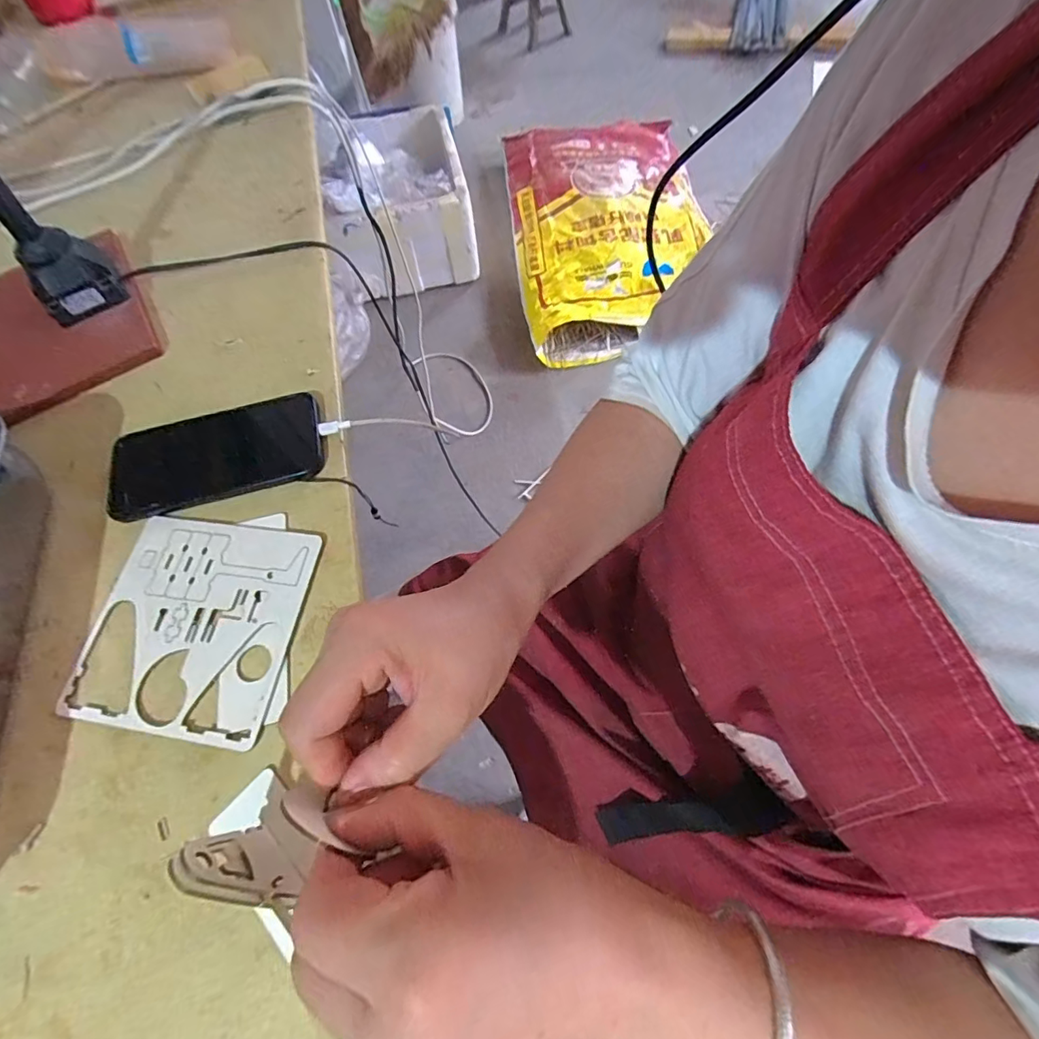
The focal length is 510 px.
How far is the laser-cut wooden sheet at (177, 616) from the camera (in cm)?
34.4
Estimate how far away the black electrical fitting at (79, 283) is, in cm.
45.5
